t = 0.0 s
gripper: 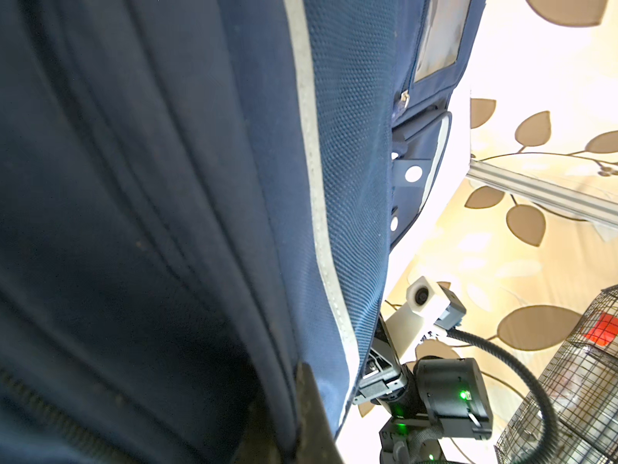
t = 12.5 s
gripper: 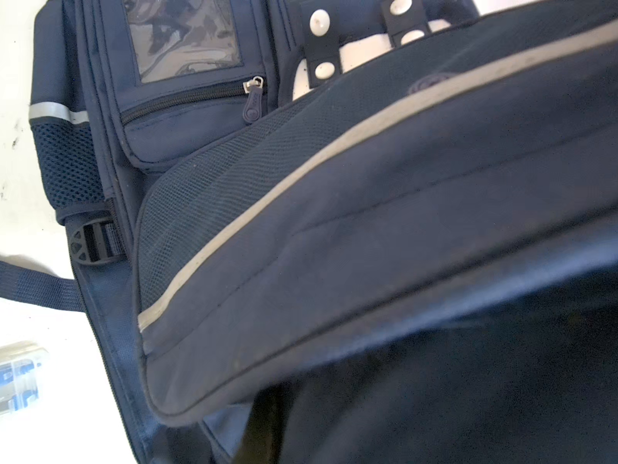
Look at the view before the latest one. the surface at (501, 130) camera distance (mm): 556
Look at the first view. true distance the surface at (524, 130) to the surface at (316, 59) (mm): 623
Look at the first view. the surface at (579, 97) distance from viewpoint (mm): 419
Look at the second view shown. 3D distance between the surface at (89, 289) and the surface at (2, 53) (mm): 204
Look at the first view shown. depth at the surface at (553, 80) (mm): 417
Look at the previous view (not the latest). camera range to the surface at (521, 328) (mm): 600
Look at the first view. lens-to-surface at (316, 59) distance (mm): 73
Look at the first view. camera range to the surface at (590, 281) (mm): 572
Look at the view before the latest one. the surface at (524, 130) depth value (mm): 527
